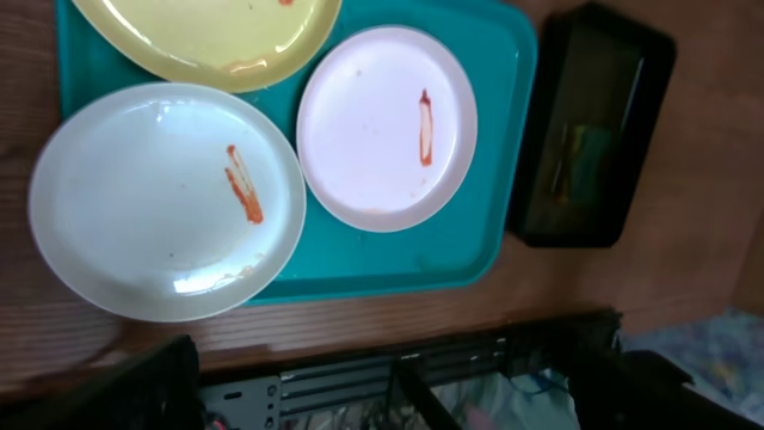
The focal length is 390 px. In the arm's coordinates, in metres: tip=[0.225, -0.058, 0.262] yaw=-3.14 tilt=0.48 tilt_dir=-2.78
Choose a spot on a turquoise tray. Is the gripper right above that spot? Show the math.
Turquoise tray: pixel (349, 263)
Spot straight below the gripper: (245, 171)
Gap right in the image ≈ 0.093 m
Gap up in the image ≈ -0.101 m
Image right, in the arm's axes = (cos(yaw), sin(yaw)) = (cos(-3.14), sin(-3.14)) = (-1.000, -0.002)
Image up, in the arm's axes = (-sin(yaw), cos(yaw)) = (0.002, -1.000)
Move = gap right × image right + gap up × image up = 0.093 × (-1.000, -0.002) + (-0.101) × (0.002, -1.000) = (-0.093, 0.101) m
Target = tip + move = (0.225, -0.058) + (-0.093, 0.101) = (0.132, 0.043) m
Distance to move = √((-0.093)² + 0.101²) = 0.137 m
Lined up (within 0.02 m)? 0.137 ≥ 0.02, so no
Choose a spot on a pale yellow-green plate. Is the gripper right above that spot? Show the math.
Pale yellow-green plate: pixel (232, 45)
Spot straight below the gripper: (245, 171)
Gap right in the image ≈ -0.002 m
Gap up in the image ≈ 0.098 m
Image right, in the arm's axes = (cos(yaw), sin(yaw)) = (cos(-3.14), sin(-3.14)) = (-1.000, -0.002)
Image up, in the arm's axes = (-sin(yaw), cos(yaw)) = (0.002, -1.000)
Move = gap right × image right + gap up × image up = -0.002 × (-1.000, -0.002) + 0.098 × (0.002, -1.000) = (0.002, -0.098) m
Target = tip + move = (0.225, -0.058) + (0.002, -0.098) = (0.227, -0.156) m
Distance to move = √(0.002² + (-0.098)²) = 0.098 m
Lined up (within 0.02 m)? 0.098 ≥ 0.02, so no
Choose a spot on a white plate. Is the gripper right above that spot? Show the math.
White plate: pixel (152, 244)
Spot straight below the gripper: (245, 171)
Gap right in the image ≈ -0.076 m
Gap up in the image ≈ -0.053 m
Image right, in the arm's axes = (cos(yaw), sin(yaw)) = (cos(-3.14), sin(-3.14)) = (-1.000, -0.002)
Image up, in the arm's axes = (-sin(yaw), cos(yaw)) = (0.002, -1.000)
Move = gap right × image right + gap up × image up = -0.076 × (-1.000, -0.002) + (-0.053) × (0.002, -1.000) = (0.076, 0.053) m
Target = tip + move = (0.225, -0.058) + (0.076, 0.053) = (0.301, -0.005) m
Distance to move = √(0.076² + 0.053²) = 0.093 m
Lined up (within 0.02 m)? 0.093 ≥ 0.02, so no
